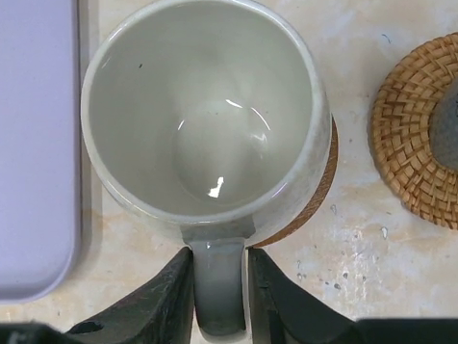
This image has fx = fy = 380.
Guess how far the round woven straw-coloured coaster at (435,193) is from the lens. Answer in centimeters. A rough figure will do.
20 cm
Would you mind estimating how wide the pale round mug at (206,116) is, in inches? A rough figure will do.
3 in
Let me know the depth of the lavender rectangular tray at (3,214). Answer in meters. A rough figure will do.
0.22 m
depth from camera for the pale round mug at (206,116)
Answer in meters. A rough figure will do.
0.17 m
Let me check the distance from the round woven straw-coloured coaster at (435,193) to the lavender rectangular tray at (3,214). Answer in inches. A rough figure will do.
10 in
